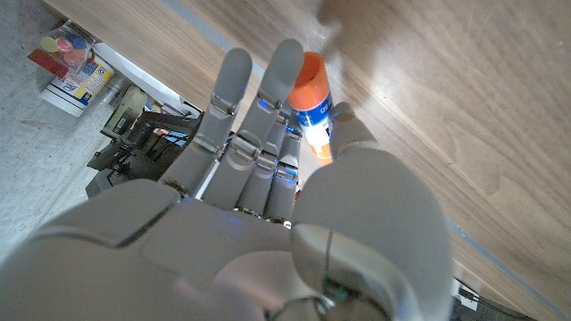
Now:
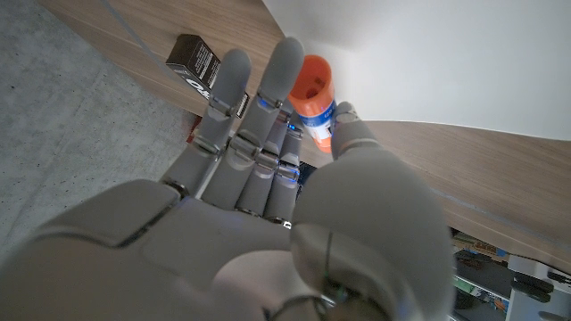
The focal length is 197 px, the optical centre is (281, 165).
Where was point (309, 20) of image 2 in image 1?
out of view
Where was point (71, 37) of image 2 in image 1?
out of view
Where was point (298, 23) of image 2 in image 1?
out of view
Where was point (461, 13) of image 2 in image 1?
out of view
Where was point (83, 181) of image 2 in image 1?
out of view
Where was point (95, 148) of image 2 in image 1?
out of view
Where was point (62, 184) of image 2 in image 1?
out of view
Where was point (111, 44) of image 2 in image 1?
out of view
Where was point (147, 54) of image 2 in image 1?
out of view
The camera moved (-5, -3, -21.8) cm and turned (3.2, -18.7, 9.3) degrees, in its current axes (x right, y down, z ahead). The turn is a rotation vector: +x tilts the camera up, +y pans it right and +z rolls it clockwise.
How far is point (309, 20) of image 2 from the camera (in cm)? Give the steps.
Match in image 1: out of view, so can't triangulate
Depth by eye: about 14.2 cm
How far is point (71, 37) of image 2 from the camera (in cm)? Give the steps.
Match in image 1: out of view, so can't triangulate
Depth by eye: about 44.2 cm
